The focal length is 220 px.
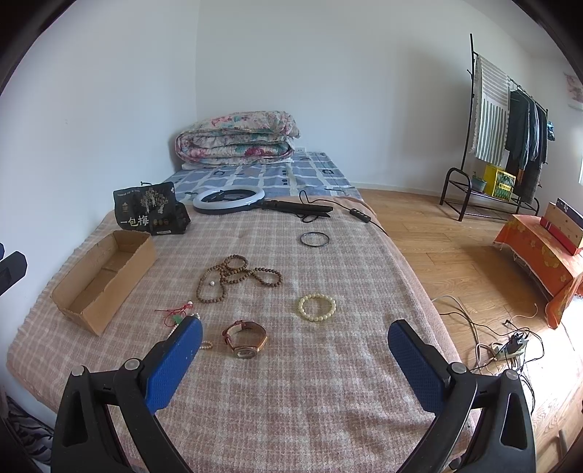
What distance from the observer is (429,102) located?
4.409 ft

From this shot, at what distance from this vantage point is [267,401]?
9.24 inches

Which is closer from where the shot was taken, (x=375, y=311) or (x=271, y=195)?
(x=375, y=311)

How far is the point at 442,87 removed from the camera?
123.7cm

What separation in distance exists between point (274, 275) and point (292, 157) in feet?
4.024

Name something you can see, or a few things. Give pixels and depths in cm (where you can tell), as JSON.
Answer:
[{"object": "folded quilt", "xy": [237, 140], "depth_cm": 117.0}, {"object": "black bangle", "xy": [315, 239]}, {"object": "checked blanket", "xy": [328, 400], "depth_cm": 23.6}, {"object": "leather-strap watch", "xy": [244, 339], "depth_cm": 31.3}, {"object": "brown bead necklace", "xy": [233, 277]}, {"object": "cream bead bracelet", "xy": [316, 306]}]

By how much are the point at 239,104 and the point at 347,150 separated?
94.5cm

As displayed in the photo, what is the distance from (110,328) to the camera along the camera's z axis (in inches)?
11.60

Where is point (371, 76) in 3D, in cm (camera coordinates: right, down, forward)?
(62.2, -139.7, 128.0)

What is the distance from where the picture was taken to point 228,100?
1.387 m

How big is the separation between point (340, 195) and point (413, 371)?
2.501 ft

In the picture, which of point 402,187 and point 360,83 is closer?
point 360,83

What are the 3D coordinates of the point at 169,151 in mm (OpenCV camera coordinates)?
(-760, -621, 1125)

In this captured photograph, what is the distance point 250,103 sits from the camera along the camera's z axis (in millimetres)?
1423

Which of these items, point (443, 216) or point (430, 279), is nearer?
point (430, 279)

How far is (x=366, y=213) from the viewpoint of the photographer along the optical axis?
69.5cm

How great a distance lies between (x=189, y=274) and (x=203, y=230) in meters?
0.182

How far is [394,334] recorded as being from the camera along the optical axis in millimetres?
97
